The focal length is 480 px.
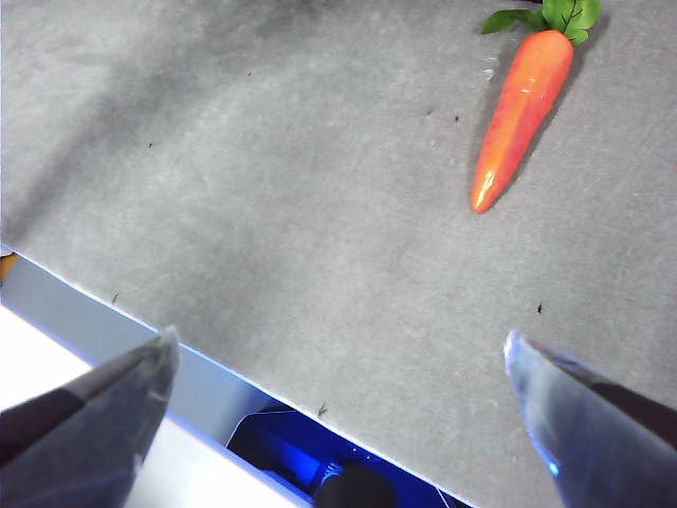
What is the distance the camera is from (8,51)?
0.618 m

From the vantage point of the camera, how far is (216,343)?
377mm

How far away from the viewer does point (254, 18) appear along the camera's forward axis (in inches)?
19.51

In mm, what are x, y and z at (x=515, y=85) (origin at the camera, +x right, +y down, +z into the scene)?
(120, -119, 342)

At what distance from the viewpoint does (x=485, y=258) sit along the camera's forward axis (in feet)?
1.104

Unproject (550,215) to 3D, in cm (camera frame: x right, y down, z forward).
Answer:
(14.2, -2.6, 33.3)

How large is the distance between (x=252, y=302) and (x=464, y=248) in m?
0.170

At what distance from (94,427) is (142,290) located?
349 mm

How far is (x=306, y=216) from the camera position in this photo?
0.393 metres

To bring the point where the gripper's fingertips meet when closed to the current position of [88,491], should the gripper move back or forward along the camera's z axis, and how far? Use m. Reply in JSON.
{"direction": "back", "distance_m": 0.043}

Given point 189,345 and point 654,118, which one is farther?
point 189,345

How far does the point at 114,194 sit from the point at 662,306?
0.462m

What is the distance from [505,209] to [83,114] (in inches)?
17.93

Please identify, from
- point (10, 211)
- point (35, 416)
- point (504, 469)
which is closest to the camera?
point (35, 416)

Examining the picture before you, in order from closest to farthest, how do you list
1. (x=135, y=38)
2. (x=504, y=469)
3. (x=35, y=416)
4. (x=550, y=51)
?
(x=35, y=416) < (x=504, y=469) < (x=550, y=51) < (x=135, y=38)

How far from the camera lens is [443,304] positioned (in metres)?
0.334

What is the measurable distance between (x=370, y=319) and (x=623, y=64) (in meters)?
0.267

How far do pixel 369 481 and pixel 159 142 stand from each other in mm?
437

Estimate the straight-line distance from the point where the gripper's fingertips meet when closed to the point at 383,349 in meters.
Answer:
0.208

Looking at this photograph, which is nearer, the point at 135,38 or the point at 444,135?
the point at 444,135

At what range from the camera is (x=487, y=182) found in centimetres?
33.7

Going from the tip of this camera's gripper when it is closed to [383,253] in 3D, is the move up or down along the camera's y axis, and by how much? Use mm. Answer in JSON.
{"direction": "up", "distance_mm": 25}

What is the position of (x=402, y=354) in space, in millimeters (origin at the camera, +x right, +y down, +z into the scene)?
(39, 71, 331)

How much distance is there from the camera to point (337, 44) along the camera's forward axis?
1.469 feet

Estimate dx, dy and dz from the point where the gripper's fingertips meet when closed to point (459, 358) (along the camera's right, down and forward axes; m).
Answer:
(0.075, 0.045, 0.185)

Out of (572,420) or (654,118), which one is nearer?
(572,420)

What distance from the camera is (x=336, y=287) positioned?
36.3cm
